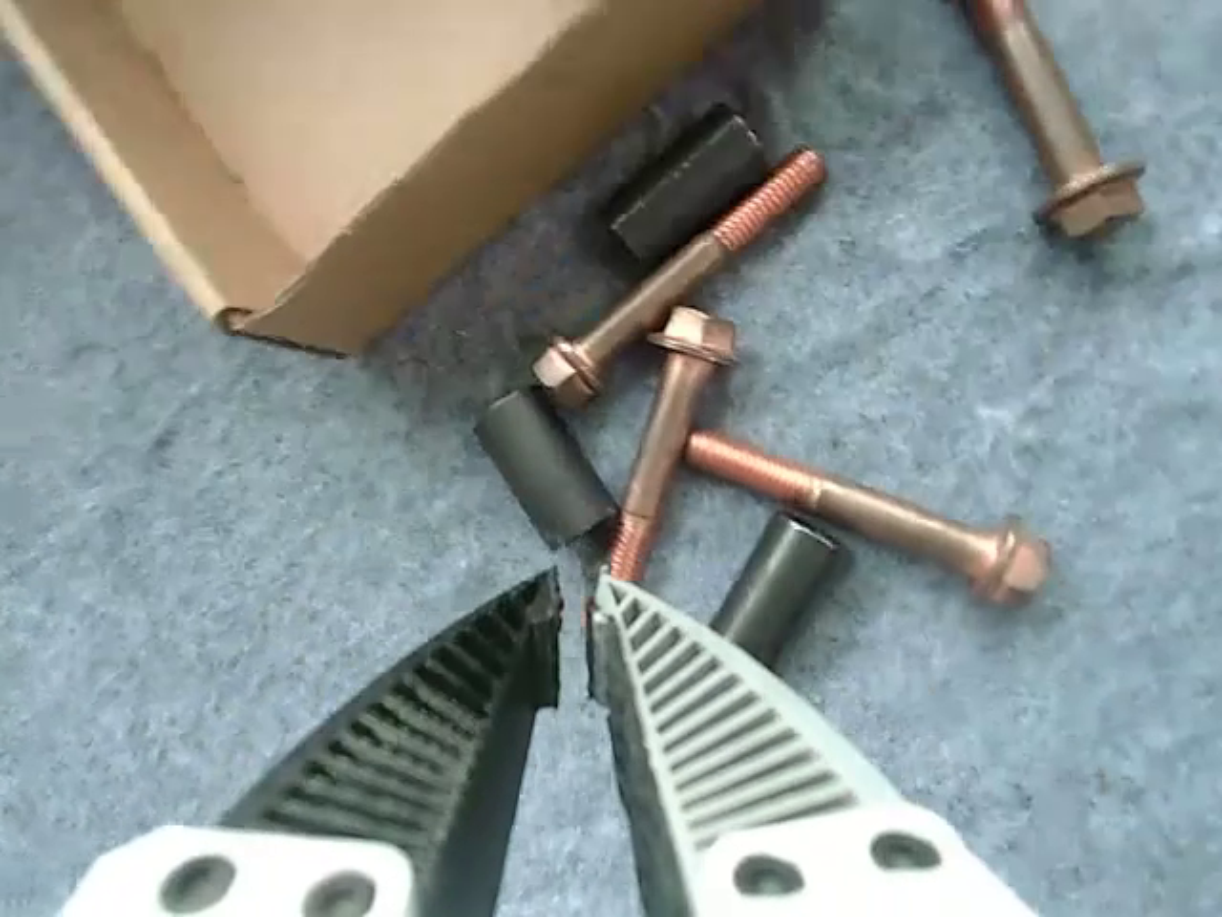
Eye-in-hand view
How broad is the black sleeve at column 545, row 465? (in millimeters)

It measures about 18 mm.

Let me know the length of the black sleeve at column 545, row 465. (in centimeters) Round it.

4 cm, roughly.

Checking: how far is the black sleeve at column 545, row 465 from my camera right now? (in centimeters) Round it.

The depth is 18 cm.

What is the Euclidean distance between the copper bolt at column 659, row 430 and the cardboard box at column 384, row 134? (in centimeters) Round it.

10 cm or so.

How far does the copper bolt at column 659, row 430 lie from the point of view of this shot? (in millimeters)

Maybe 185 mm.

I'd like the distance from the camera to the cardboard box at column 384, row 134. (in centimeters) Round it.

21 cm or so.

